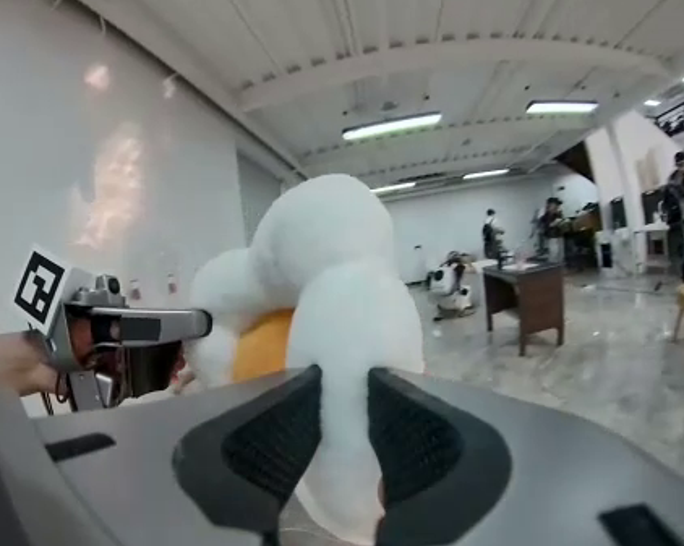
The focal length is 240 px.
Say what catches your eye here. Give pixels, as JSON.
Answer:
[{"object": "plush", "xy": [337, 360]}]

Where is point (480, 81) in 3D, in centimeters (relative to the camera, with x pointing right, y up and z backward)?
(157.3, 212.9, -203.6)

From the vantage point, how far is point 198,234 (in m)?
1.643

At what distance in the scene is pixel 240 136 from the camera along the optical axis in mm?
2257

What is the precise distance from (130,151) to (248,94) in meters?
1.288

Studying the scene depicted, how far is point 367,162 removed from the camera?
4.020m

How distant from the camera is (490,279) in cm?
227.8

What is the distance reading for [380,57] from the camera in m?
1.600

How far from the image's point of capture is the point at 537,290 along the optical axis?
165.9cm

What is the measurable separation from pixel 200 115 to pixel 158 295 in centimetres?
157.5

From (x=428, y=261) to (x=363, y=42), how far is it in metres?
3.493

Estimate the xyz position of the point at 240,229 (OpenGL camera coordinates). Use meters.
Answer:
(-0.957, 0.400, -2.185)

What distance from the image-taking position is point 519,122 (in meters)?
2.896

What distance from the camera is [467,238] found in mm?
4063

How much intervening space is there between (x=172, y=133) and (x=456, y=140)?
402.9 cm

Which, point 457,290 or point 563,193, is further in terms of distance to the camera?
point 563,193

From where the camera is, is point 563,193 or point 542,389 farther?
point 563,193

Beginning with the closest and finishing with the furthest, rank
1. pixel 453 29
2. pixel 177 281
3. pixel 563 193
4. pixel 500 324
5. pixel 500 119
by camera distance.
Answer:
1. pixel 177 281
2. pixel 453 29
3. pixel 500 324
4. pixel 500 119
5. pixel 563 193
